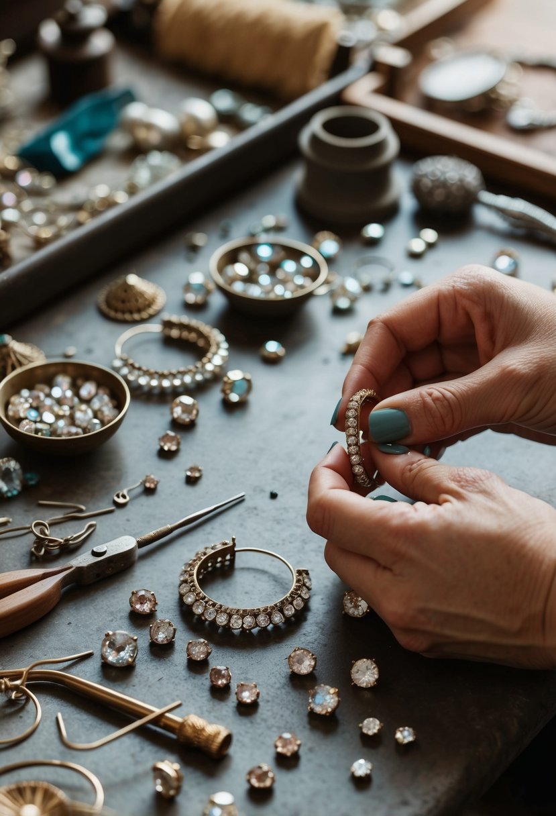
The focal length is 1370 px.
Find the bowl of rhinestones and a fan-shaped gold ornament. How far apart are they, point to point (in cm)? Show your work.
Bowl of rhinestones: at (267, 274), depth: about 71.0 cm
Fan-shaped gold ornament: at (131, 298), depth: about 68.8 cm
Gap across the image: about 7.0 cm
Depth gap = 71.0 - 68.8 = 2.2 cm
Distance = sqrt(gap across the image^2 + depth gap^2) = sqrt(7.0^2 + 2.2^2) = 7.3 cm
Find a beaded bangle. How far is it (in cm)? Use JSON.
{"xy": [174, 374], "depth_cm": 65.7}
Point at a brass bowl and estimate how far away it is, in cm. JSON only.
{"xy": [265, 302], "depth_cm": 67.7}
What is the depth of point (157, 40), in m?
0.924
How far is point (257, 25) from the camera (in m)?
0.883
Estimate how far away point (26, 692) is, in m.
0.529
